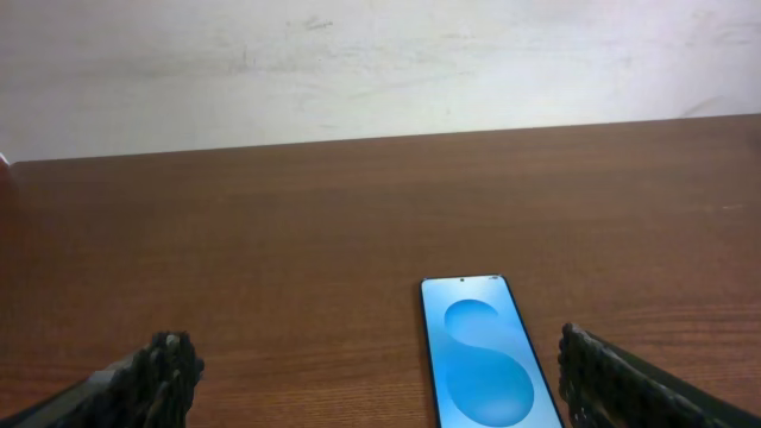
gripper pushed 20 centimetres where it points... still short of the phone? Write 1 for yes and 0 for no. 0
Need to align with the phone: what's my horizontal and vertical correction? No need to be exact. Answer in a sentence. Lining the jaws up with the phone requires a translation of 8 centimetres to the right and 15 centimetres down.
